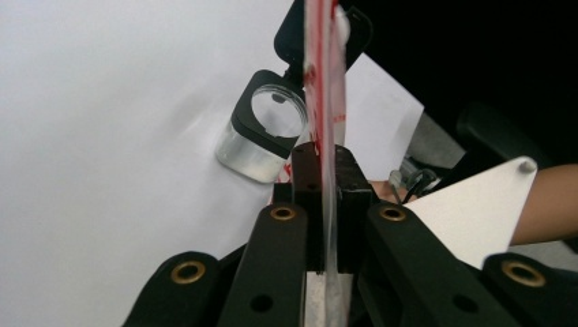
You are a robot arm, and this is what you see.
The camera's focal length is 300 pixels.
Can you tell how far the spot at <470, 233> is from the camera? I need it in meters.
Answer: 0.120 meters
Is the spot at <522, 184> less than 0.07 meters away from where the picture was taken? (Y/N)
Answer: N
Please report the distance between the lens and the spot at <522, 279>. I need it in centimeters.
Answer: 5.7 centimeters
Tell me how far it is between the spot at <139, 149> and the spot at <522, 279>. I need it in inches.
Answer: 11.6 inches
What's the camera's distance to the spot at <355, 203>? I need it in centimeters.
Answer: 8.1 centimeters
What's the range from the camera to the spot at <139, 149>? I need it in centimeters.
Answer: 28.1 centimeters
